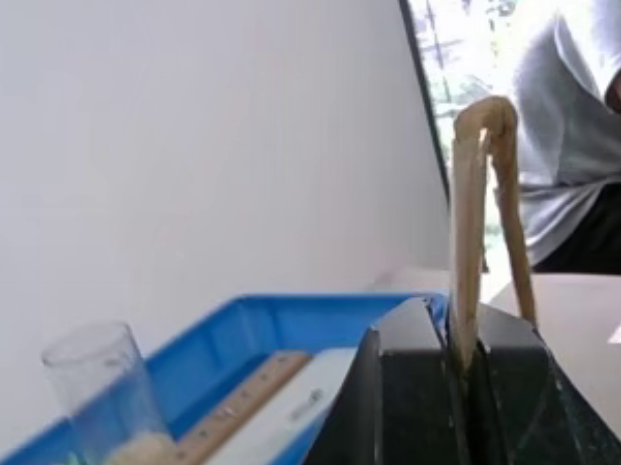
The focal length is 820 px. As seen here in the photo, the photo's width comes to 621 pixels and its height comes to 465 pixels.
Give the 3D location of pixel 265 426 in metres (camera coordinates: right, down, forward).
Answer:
(-0.032, 0.141, 0.589)

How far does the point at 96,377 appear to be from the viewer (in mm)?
572

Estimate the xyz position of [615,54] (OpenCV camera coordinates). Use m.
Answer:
(0.454, -0.266, 1.203)

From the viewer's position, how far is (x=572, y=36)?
1311 mm

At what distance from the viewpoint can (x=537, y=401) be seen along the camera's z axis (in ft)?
0.23

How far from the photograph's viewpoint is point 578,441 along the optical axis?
0.214 feet

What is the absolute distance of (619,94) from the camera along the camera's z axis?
120.7cm

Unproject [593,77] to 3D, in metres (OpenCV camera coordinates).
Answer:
(0.439, -0.242, 1.257)

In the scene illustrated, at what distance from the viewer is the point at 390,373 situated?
7.4 centimetres

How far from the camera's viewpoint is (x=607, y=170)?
138.5 cm

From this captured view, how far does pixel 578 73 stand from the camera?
4.316 ft

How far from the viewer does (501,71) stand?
147.3 cm
